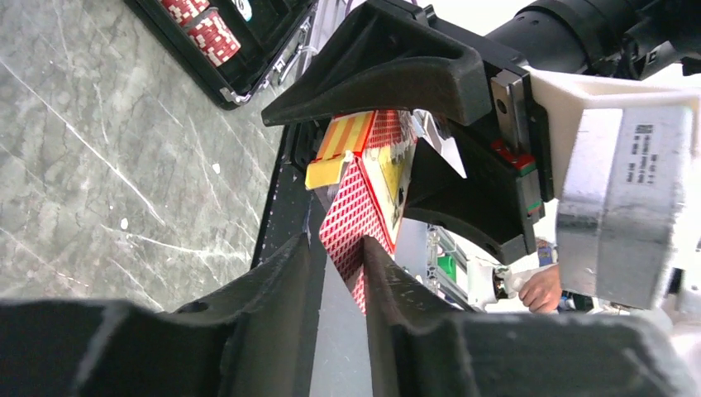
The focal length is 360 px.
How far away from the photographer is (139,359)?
3.6 centimetres

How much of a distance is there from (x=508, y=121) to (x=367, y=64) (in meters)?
0.069

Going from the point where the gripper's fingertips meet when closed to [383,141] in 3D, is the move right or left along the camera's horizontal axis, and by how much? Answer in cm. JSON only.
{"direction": "right", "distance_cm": 2.2}

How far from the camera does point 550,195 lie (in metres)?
0.147

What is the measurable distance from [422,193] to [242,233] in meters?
0.236

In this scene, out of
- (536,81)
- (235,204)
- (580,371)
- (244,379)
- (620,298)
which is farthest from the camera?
(235,204)

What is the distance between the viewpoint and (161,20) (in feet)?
1.001

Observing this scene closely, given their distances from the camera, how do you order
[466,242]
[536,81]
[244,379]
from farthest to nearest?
[466,242], [536,81], [244,379]

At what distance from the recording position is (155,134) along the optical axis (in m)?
0.309

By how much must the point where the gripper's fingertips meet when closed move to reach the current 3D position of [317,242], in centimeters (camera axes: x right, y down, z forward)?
(-3.7, 3.8, 32.5)

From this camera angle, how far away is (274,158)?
0.435 metres

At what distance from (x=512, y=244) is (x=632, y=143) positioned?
8.6 cm

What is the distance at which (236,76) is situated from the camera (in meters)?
0.375

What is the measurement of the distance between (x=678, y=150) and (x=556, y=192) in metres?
0.066

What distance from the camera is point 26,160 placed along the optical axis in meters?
0.229

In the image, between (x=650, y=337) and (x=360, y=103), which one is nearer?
(x=650, y=337)

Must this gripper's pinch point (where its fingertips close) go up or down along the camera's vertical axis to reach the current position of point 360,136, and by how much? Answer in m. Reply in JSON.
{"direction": "up", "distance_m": 0.043}

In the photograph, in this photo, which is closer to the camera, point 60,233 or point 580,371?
point 580,371

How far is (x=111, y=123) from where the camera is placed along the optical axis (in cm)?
27.8

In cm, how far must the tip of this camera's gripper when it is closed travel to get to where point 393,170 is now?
4.9

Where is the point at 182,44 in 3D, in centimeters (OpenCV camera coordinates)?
(-15.0, -14.0, 31.8)

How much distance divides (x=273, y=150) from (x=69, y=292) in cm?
25.2

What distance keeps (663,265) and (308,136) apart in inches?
17.27

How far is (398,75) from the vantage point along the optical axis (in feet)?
0.418

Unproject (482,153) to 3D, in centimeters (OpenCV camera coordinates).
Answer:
(5.8, -2.1, 15.4)

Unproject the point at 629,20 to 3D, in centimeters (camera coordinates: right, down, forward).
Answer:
(11.2, -7.2, 14.1)

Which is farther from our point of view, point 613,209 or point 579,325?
point 613,209
